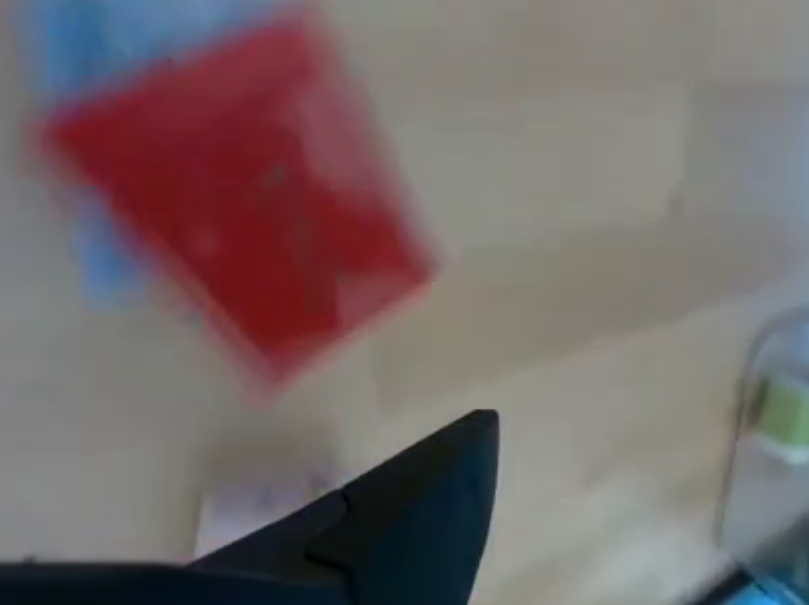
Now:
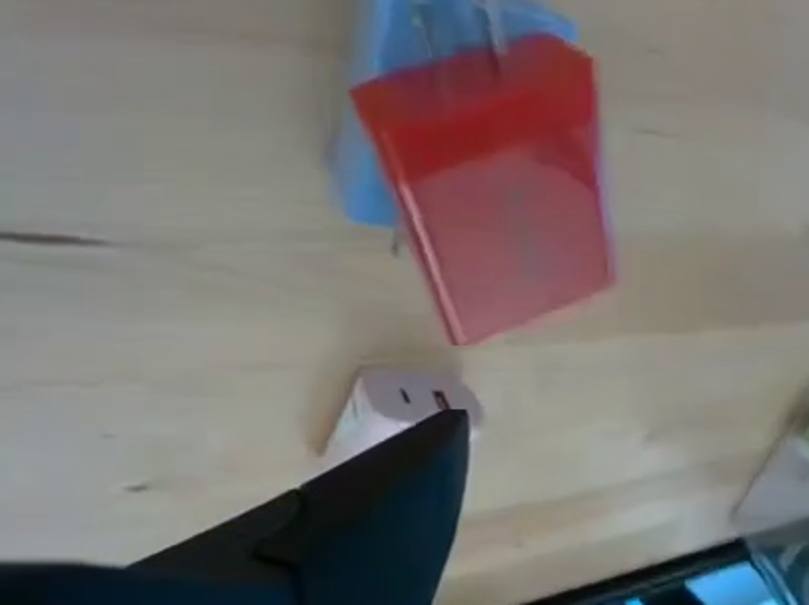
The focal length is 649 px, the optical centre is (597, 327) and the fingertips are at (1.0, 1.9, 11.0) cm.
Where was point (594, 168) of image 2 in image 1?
[346, 126]
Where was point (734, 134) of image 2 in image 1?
[551, 120]
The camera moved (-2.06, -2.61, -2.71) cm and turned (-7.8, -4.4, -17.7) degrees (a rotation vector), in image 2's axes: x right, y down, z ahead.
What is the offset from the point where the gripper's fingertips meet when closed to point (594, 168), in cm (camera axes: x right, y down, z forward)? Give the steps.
In image 1: (346, 126)
Lens distortion: small
With the camera's turn undone = (346, 126) rotated by (7.8, 4.4, 17.7) degrees = (476, -32)
Shift in y = -32 - 168 = -200 px
Pixels from centre = -32 - 327 = -359 px
Depth = (focal length * move down - pixels from centre * move ahead) / shift = (649 * (-2.61) - (-359) * (-2.71)) / (-200) = (-1693.89 - 972.89) / (-200) = -2666.78 / (-200) = 13.3 cm
Right of the camera = (x - centre x) * depth / focal length = (594 - 597) * 13.3 / 649 = -0.1 cm
Down from the camera = (y - centre y) * depth / focal length = (168 - 327) * 13.3 / 649 = -3.3 cm
From the fingertips = (right, down, depth) - fingertips = (-0.1, -3.3, 13.3) - (1.0, 1.9, 11.0) = (-1.1, -5.2, 2.3) cm
Between the fingers? no
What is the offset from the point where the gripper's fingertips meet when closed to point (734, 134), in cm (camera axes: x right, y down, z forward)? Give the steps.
In image 1: (551, 120)
Lens distortion: small
With the camera's turn undone = (551, 120) rotated by (7.8, 4.4, 17.7) degrees = (682, 22)
Shift in y = 22 - 134 = -112 px
Pixels from centre = 22 - 327 = -305 px
Depth = (focal length * move down - pixels from centre * move ahead) / shift = (649 * (-2.61) - (-305) * (-2.71)) / (-112) = (-1693.89 - 826.55) / (-112) = -2520.44 / (-112) = 22.5 cm
Right of the camera = (x - centre x) * depth / focal length = (734 - 597) * 22.5 / 649 = 4.7 cm
Down from the camera = (y - centre y) * depth / focal length = (134 - 327) * 22.5 / 649 = -6.7 cm
From the fingertips = (right, down, depth) - fingertips = (4.7, -6.7, 22.5) - (1.0, 1.9, 11.0) = (3.7, -8.6, 11.5) cm
Between the fingers? no
